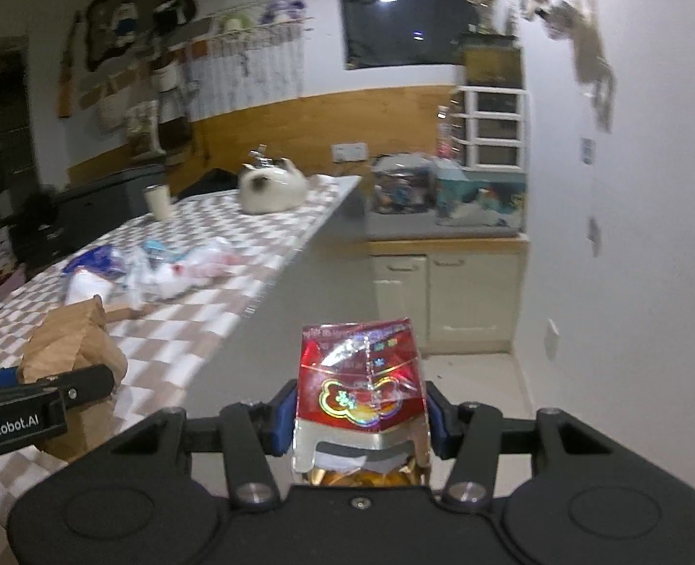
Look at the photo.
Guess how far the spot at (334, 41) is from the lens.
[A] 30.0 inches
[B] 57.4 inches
B
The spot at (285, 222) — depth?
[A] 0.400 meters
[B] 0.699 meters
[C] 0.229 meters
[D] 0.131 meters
B
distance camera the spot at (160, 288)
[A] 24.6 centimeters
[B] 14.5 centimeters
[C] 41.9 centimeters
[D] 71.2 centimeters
C
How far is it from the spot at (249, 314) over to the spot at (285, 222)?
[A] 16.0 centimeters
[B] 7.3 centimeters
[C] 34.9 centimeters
C
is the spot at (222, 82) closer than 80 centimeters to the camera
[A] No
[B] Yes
A
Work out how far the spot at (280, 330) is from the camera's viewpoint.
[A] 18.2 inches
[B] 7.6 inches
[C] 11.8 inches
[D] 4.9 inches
A
